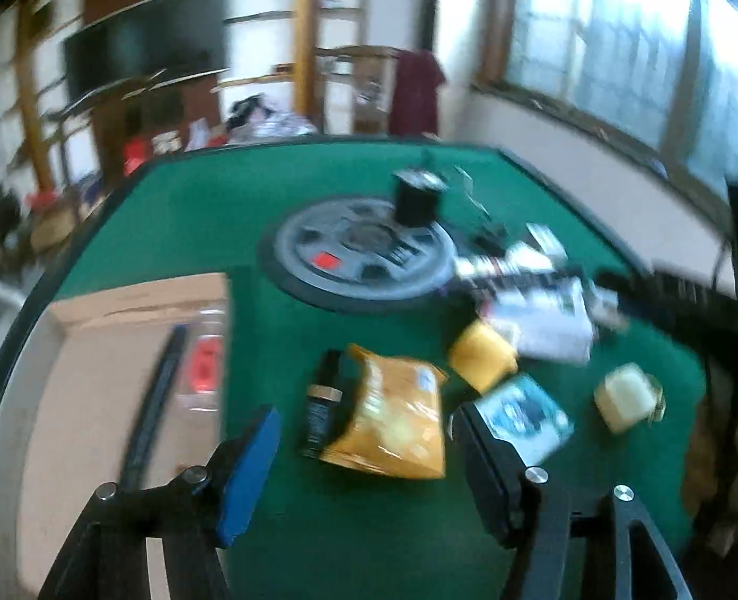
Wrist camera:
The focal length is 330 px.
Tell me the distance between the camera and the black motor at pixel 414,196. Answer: approx. 0.341 m
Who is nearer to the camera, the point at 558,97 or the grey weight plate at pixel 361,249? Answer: the grey weight plate at pixel 361,249
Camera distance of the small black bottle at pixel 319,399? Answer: approx. 0.184 m
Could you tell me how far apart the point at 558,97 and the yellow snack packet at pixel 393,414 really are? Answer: approx. 1.781 m
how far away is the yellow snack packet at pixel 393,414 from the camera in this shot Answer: approx. 0.170 m
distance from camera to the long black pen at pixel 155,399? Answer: approx. 0.172 m
